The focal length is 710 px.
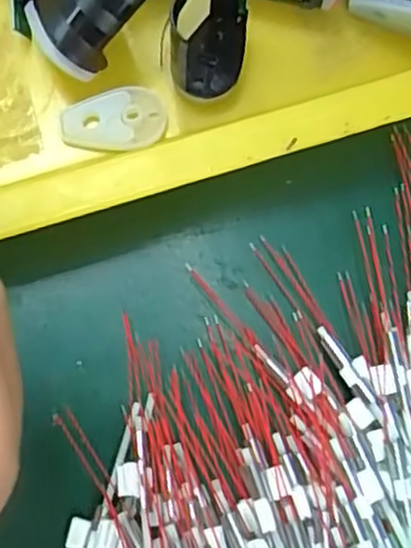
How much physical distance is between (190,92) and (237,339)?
0.083 meters

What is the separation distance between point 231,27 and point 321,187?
0.062m

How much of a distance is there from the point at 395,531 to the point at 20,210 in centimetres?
13.8

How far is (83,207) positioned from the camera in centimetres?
20.4

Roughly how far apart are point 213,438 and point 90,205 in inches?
3.13

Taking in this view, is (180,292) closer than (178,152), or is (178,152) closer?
(178,152)

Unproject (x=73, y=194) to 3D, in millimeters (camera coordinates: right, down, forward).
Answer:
(-38, -23, 204)

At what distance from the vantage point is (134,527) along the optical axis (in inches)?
8.42

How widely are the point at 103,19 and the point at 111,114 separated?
0.109 ft

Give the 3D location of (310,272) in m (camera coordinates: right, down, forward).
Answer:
(0.034, -0.001, 0.234)

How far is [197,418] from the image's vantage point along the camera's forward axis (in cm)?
22.3

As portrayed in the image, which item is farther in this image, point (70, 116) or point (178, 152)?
point (70, 116)

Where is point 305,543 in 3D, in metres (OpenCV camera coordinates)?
(0.027, 0.073, 0.204)

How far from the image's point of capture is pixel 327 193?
23.9cm

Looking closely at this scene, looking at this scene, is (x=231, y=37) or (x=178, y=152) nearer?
(x=178, y=152)

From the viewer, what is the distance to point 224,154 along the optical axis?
8.14 inches

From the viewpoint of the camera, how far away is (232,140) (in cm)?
20.7

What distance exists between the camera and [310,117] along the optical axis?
21.0cm

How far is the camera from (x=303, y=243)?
0.236m

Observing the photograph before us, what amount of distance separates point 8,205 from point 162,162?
4.6 cm

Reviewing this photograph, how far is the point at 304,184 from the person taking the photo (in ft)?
0.786
